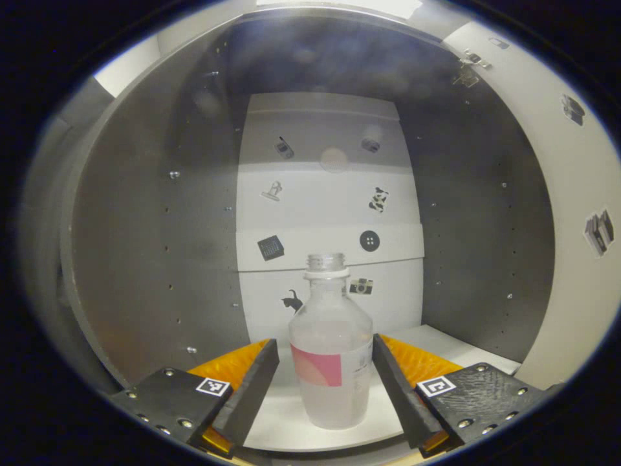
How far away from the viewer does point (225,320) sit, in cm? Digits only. 24.7
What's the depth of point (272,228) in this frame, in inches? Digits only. 14.5
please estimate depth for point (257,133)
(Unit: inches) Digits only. 15.2
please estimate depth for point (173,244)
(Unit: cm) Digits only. 14.9
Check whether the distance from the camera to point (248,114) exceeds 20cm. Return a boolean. True
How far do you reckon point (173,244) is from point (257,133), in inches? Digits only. 13.6
